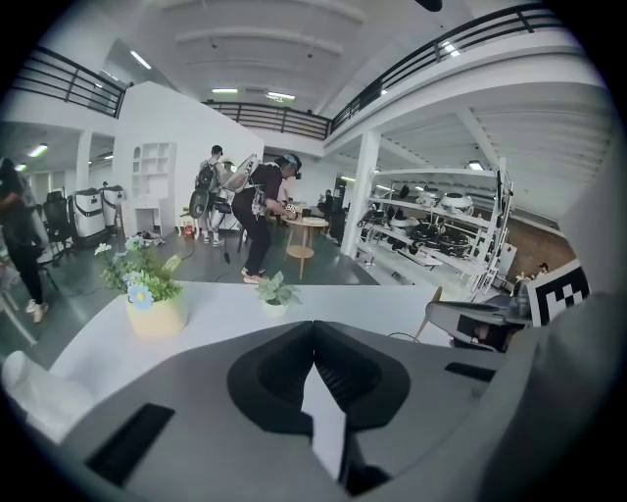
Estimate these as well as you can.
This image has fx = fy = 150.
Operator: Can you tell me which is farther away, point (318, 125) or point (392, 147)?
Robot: Point (318, 125)
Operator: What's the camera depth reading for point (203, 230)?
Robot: 9 ft
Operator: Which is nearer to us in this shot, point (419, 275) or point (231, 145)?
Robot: Point (419, 275)
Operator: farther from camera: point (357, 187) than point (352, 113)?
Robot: No
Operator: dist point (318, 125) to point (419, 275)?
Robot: 18 ft
